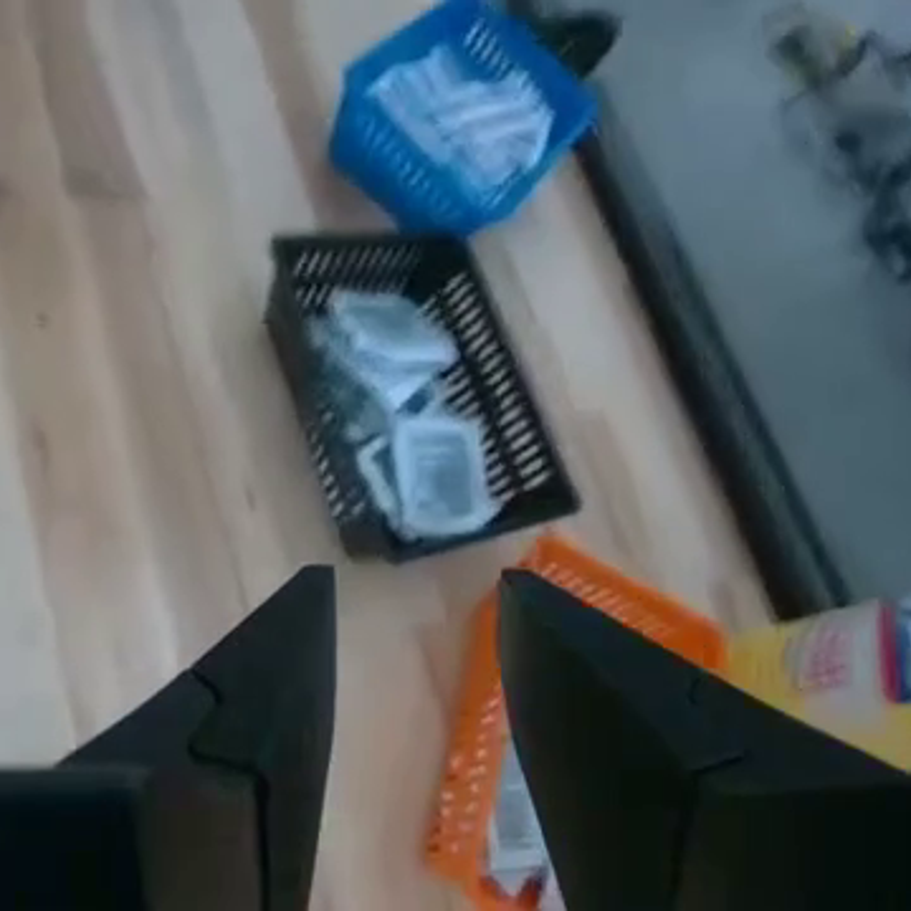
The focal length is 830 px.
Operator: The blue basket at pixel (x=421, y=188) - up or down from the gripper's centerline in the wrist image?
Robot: Up.
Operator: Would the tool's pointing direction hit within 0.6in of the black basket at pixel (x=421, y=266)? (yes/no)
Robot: No.
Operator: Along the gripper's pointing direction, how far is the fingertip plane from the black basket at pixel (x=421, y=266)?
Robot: 13.0in.
